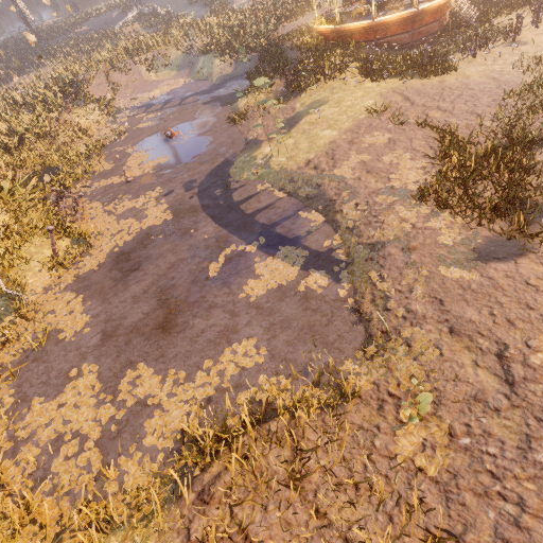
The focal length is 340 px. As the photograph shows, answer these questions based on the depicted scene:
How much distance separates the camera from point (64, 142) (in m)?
18.7

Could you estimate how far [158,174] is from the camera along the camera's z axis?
13185 mm

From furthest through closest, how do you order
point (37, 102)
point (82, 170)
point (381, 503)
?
point (37, 102), point (82, 170), point (381, 503)

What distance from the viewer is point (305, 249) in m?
7.89

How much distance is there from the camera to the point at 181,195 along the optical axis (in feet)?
37.4

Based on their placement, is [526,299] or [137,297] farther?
[137,297]

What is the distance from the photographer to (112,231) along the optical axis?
10819 mm

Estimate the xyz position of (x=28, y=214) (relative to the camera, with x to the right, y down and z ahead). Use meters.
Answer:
(-8.09, -1.94, 11.50)

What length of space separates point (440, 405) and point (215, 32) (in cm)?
2807

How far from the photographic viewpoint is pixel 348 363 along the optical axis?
5.65m

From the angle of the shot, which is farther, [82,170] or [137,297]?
[82,170]

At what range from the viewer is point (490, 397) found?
4.38m

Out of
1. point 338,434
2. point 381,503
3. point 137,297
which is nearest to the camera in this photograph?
point 381,503

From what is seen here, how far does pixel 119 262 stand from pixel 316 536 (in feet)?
26.0

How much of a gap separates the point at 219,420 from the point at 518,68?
14.2 m

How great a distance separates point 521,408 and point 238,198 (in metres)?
8.35

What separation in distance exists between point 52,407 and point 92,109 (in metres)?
20.3

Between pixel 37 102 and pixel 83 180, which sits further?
pixel 37 102

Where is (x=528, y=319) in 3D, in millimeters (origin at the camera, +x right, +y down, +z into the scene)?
(3719, 683, 4831)

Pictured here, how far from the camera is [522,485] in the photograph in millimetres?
3717

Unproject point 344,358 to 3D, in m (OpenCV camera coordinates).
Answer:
(1.22, 1.44, 5.75)

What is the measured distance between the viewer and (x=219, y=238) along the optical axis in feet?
29.9

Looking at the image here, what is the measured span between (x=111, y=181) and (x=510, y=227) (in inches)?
538
